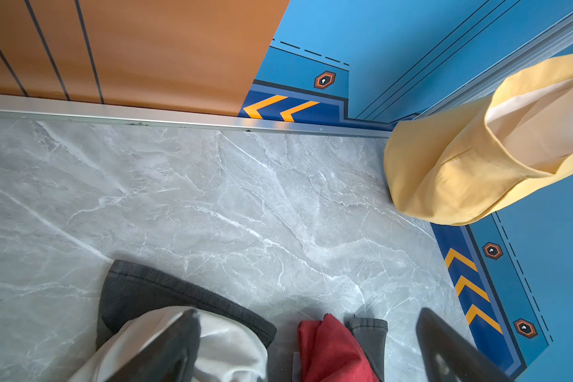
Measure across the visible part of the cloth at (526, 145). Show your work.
Physical size ≈ 16.6 cm
Endpoints: (500, 85), (544, 187)
Apparent size = √((544 − 500)² + (187 − 85)²) = 111 px
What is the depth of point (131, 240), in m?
0.283
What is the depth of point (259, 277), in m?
0.357
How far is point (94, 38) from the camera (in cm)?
24.9
